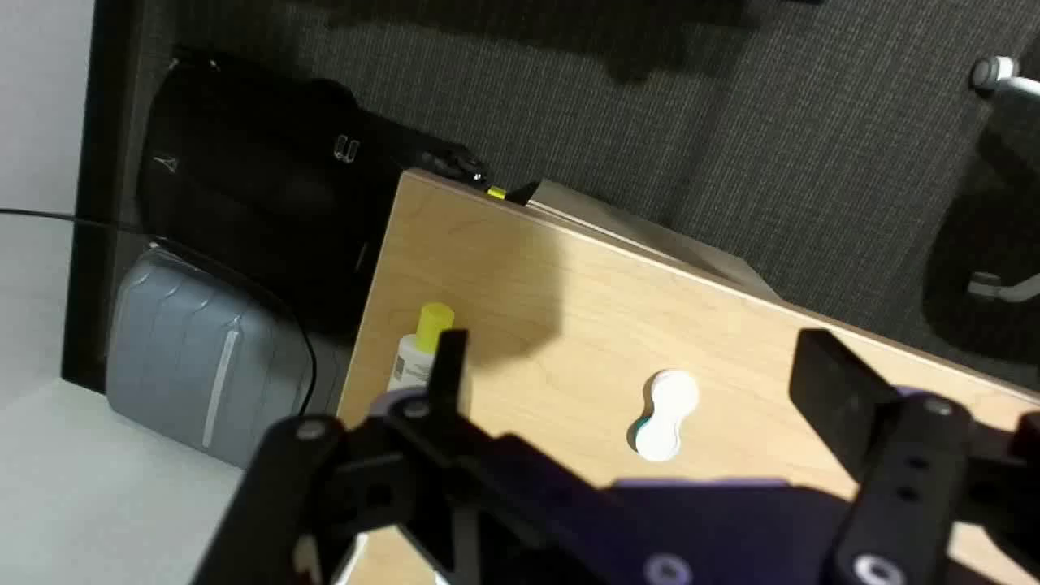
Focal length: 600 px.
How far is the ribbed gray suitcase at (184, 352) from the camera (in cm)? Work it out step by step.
Actual span ≈ 37.3 cm
Edge pixels: (113, 317), (297, 409)
Apparent span = √((297 − 113)² + (409 − 317)²) = 206 px
Distance = focal length × actual span / apparent span = 600 × 37.3 / 206 = 108.6 cm
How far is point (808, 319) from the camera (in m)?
0.382
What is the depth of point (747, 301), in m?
0.384
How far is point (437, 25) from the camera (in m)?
1.070
